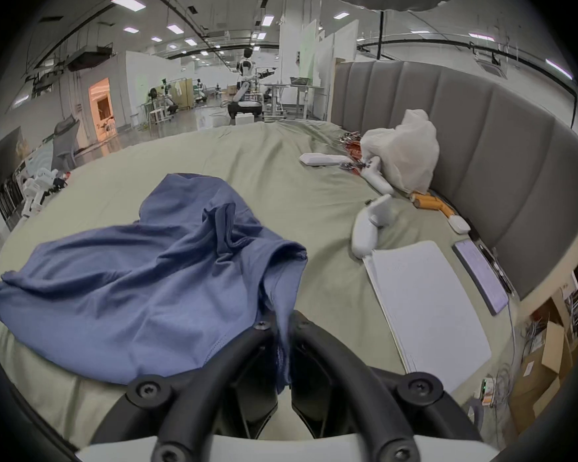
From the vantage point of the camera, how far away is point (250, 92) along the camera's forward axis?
3.344 metres

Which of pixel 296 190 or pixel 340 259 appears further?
pixel 296 190

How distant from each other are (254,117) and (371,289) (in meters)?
3.822

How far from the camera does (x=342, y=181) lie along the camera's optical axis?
40.3cm

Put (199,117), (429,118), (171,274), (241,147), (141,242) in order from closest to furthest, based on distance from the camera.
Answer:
(171,274)
(141,242)
(429,118)
(241,147)
(199,117)

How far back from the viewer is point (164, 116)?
4005 mm

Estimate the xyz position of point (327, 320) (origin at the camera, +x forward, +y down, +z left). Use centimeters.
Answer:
(18.1, 9.4, -4.1)

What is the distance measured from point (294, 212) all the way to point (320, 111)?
369.8cm

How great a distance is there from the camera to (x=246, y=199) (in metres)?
0.332

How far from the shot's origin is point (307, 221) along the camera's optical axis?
0.974ft

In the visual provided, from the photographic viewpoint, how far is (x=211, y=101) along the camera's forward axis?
5.070 m

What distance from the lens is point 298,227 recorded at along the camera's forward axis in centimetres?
28.5

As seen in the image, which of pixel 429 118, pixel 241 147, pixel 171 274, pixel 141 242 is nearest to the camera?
pixel 171 274

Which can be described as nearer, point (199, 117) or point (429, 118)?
point (429, 118)

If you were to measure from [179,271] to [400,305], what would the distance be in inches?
10.52

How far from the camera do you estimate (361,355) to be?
0.496 feet

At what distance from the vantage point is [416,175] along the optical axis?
340 mm

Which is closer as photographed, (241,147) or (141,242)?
(141,242)

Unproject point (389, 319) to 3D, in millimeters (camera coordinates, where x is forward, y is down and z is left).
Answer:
(178, 100, -114)

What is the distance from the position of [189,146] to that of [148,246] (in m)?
0.520

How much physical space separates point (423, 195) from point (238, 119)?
3.304 meters

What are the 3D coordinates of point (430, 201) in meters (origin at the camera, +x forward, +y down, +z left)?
(0.354, -0.069, -0.330)
